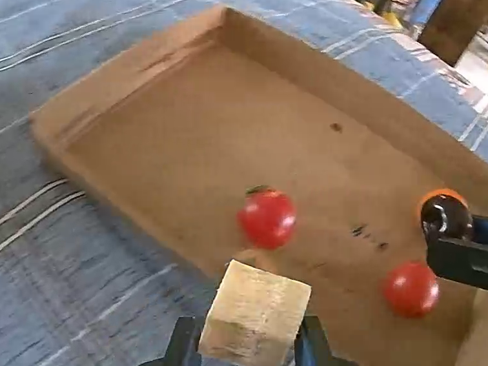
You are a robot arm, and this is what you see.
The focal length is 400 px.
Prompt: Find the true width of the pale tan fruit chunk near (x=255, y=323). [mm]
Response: 26 millimetres

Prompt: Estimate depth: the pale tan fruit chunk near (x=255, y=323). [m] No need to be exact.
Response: 0.11 metres or so.

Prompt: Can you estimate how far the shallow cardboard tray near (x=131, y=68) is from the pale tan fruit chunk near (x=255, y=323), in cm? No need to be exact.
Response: They're about 22 centimetres apart.

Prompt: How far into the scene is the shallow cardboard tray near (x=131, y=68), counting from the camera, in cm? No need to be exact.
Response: Depth: 26 centimetres.

